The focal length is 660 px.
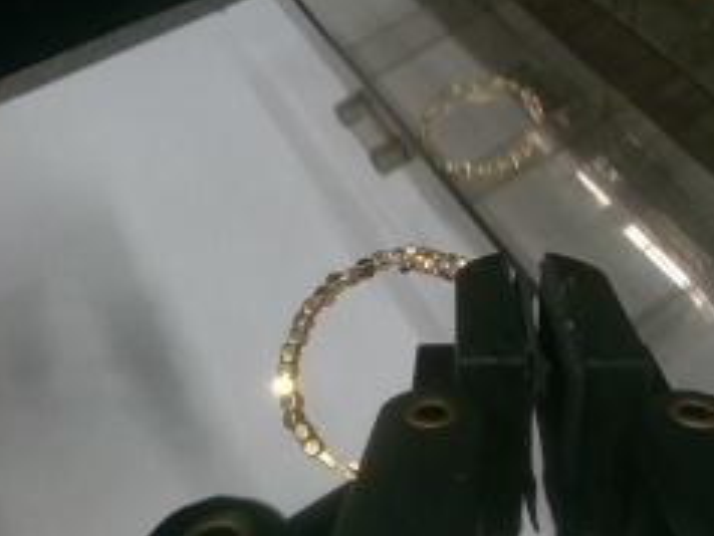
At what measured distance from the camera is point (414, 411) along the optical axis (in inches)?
2.80

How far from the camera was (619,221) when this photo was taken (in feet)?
0.77

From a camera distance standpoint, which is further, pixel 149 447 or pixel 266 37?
pixel 266 37

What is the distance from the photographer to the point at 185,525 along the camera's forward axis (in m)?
0.06

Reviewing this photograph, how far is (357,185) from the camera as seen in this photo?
0.893ft

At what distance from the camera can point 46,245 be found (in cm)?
29.0

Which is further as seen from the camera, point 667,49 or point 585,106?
point 585,106

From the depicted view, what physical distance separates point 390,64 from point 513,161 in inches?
3.20

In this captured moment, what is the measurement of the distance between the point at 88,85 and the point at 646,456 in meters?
0.33

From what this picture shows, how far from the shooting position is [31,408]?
251 millimetres

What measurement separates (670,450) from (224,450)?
18.5cm

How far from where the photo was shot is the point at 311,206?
0.891 ft

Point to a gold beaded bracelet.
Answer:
(320, 353)

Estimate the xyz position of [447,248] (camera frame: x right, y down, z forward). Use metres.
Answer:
(0.035, -0.007, 0.248)

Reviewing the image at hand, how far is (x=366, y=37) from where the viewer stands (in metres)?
0.32

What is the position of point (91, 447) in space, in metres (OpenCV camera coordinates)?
(-0.088, 0.061, 0.237)

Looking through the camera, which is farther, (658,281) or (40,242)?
(40,242)

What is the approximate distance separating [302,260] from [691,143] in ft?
0.48
